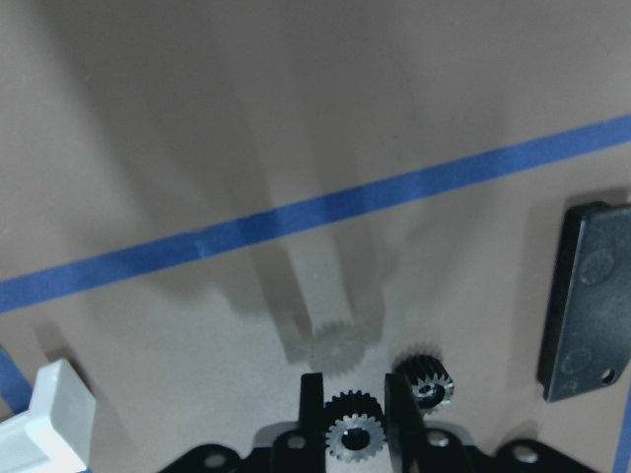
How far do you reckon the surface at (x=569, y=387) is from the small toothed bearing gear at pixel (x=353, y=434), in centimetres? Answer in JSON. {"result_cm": 10.0}
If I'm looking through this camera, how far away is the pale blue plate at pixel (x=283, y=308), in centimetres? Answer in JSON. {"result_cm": null}
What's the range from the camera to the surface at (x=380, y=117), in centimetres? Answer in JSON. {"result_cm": 13.1}
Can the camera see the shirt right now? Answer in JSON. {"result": false}
